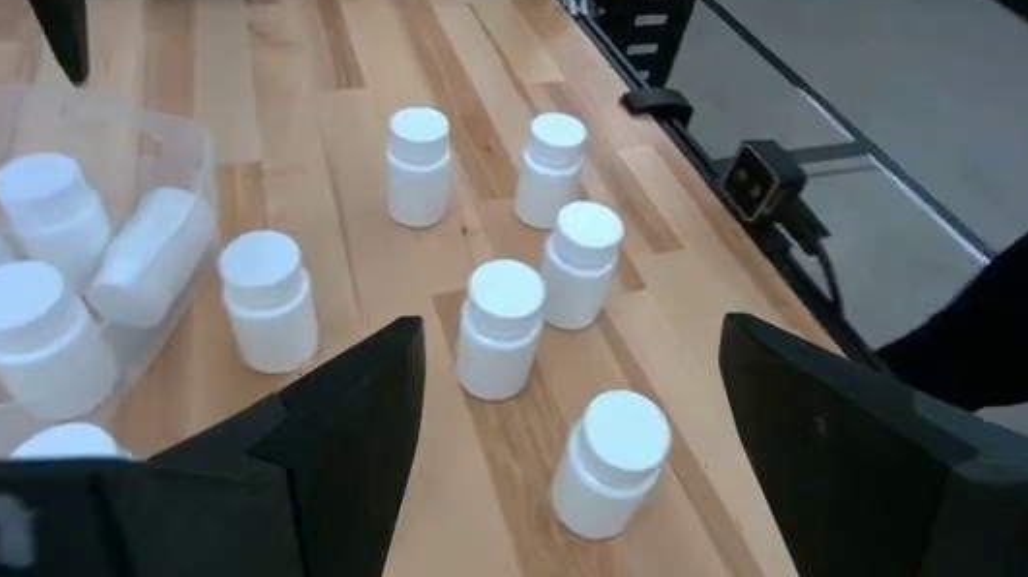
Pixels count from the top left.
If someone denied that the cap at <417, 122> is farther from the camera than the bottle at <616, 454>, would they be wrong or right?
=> Wrong
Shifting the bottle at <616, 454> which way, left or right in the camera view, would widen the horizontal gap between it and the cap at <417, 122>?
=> Right
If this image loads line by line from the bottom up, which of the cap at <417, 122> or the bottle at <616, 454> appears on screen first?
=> The bottle
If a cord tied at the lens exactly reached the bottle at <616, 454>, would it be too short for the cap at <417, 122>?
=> Yes
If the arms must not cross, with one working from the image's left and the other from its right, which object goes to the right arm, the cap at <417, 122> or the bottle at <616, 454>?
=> The bottle
